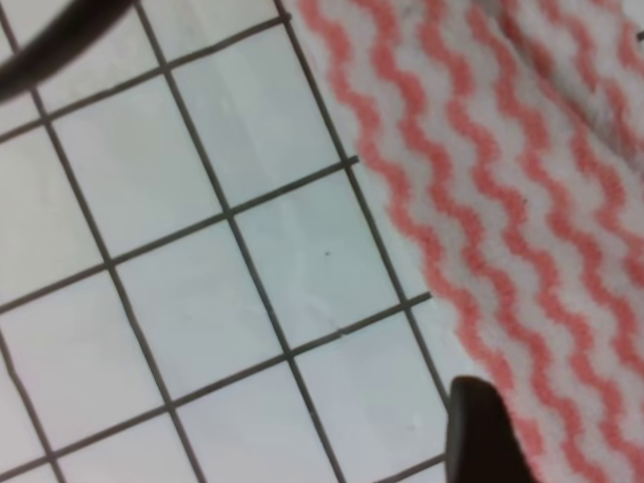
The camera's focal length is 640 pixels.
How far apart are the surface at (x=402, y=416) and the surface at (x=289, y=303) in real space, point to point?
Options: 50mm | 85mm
50mm
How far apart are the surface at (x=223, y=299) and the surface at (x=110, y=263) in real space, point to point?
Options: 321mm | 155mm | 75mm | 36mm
36mm
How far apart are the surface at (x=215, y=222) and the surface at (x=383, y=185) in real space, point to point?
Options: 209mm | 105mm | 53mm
53mm
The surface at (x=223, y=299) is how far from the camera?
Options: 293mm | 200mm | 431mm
200mm
